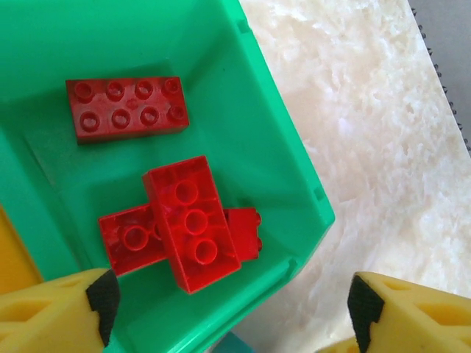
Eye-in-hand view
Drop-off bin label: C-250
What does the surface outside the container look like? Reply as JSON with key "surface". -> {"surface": "pale, mottled off-white"}
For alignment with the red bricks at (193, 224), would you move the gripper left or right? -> left
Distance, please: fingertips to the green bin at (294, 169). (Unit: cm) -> 7.2
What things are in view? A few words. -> Toy bricks, a green bin, yellow gripper fingers
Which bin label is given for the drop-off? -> The drop-off bin label is C-250.
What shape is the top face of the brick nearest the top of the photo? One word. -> Rectangular
